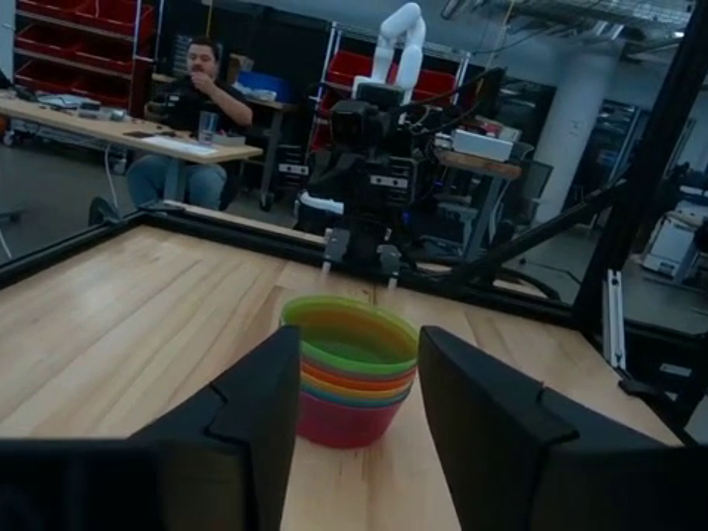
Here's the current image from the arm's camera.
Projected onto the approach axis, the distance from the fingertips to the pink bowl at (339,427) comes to 201 mm.
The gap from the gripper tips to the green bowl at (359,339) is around 330 mm.
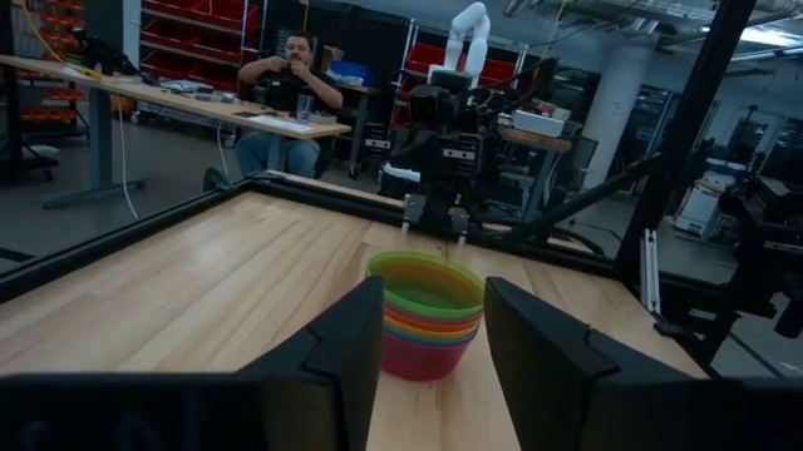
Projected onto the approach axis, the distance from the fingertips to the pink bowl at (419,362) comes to 201 mm.
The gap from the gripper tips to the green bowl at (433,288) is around 327 mm.
